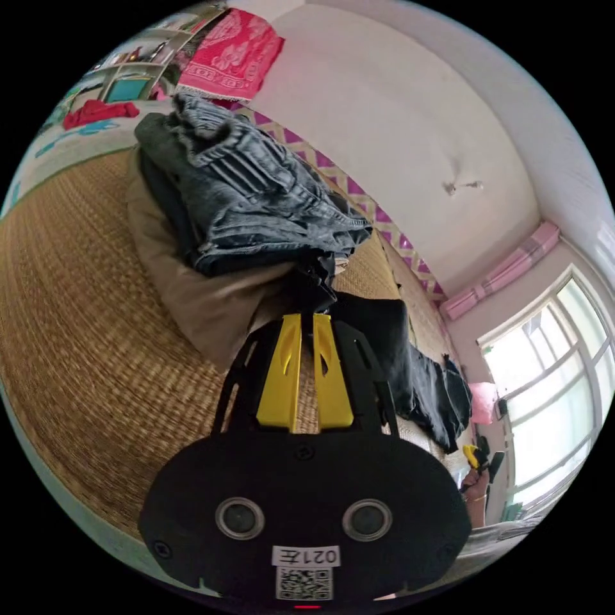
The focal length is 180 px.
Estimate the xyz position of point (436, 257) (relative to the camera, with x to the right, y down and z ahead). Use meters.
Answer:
(1.912, -0.841, 2.254)

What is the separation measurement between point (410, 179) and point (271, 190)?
2471 mm

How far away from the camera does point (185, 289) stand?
200mm

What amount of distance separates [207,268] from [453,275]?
3304mm

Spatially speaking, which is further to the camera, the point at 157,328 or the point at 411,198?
the point at 411,198

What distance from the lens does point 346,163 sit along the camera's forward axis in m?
1.709

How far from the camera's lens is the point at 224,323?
21.3 cm

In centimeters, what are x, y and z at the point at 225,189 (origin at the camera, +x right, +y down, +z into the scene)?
(-9.2, -13.7, 15.9)

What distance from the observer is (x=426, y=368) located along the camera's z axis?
67.7cm

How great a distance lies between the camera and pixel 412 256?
234.0cm

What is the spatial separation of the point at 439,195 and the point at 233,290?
2.747 m

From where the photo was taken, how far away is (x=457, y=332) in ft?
7.303

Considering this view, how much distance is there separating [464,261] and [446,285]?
499mm

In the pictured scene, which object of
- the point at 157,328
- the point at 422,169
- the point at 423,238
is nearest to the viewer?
the point at 157,328

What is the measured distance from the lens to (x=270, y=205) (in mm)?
226

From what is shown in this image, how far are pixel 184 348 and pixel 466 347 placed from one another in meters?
3.067

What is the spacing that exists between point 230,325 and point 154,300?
0.104m

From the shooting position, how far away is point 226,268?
9.43 inches

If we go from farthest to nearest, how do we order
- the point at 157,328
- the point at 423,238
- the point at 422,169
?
the point at 423,238
the point at 422,169
the point at 157,328

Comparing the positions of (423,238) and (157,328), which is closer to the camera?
(157,328)

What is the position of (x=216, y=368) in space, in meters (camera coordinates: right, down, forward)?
(-0.109, 0.063, 0.192)

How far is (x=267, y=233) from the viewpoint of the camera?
24.9 cm

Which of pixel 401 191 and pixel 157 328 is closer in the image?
pixel 157 328
